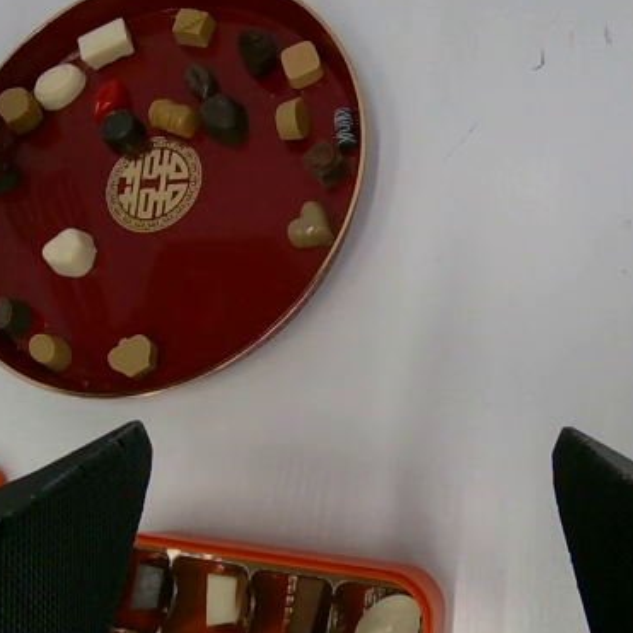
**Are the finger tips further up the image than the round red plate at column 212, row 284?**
No.

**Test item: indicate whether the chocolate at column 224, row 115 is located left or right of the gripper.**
Left.

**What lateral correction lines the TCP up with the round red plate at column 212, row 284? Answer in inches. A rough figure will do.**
4 in left or so.

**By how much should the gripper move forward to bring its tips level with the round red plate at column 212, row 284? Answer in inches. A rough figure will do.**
Around 9 in to go.

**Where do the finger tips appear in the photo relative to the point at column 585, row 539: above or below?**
The finger tips appear above the point at column 585, row 539 in the photo.

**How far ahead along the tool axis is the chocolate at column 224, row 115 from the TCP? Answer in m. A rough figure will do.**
Roughly 0.31 m ahead of the tips.

